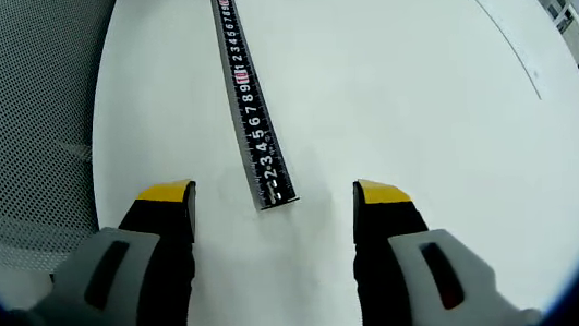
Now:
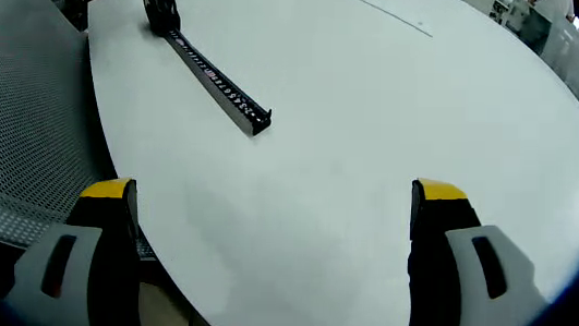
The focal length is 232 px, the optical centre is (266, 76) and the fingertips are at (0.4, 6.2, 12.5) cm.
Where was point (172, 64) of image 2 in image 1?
[206, 25]
